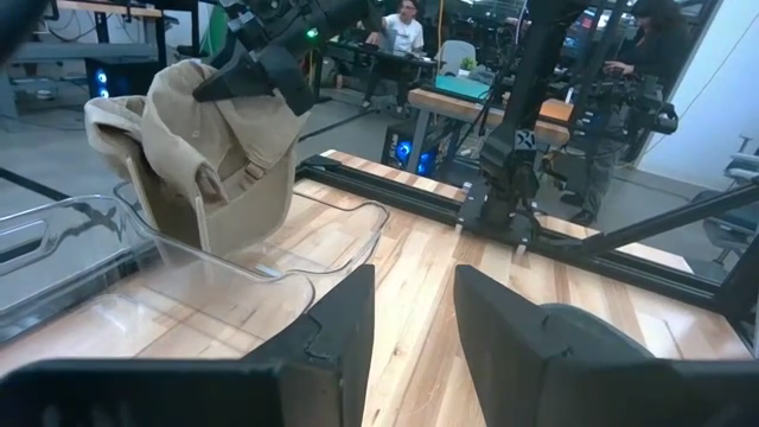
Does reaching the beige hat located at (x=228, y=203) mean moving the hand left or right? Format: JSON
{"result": "left"}
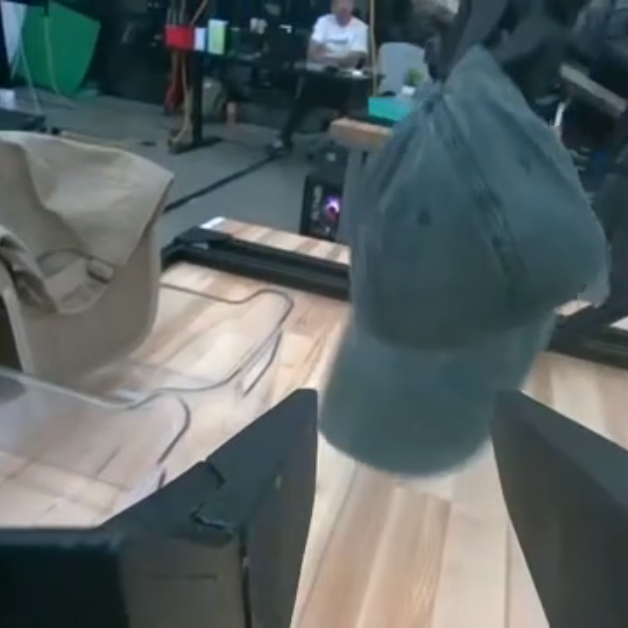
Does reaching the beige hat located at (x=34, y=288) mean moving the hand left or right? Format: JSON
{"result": "left"}
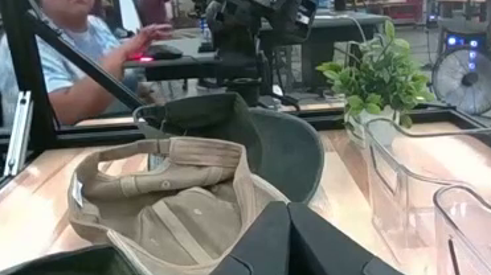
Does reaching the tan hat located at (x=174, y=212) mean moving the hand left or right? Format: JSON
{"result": "left"}
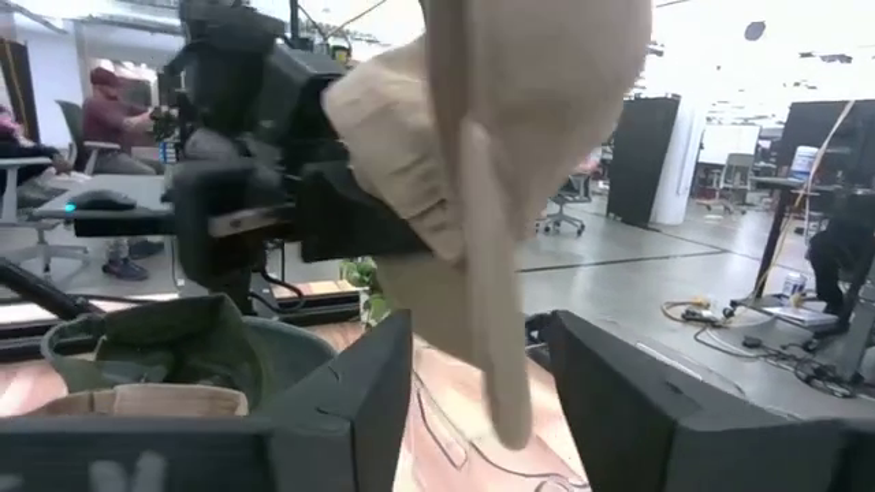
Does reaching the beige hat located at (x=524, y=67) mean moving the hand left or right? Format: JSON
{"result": "right"}
